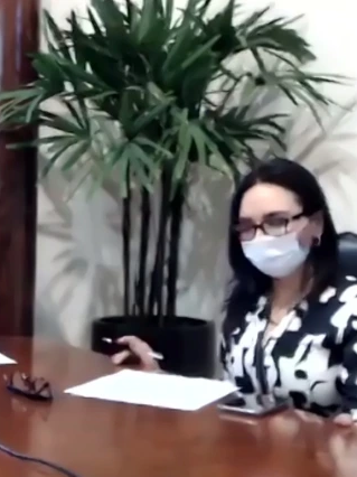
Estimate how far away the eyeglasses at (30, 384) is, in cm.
165.1
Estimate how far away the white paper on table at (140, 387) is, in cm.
169.5
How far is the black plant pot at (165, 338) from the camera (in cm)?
283.8
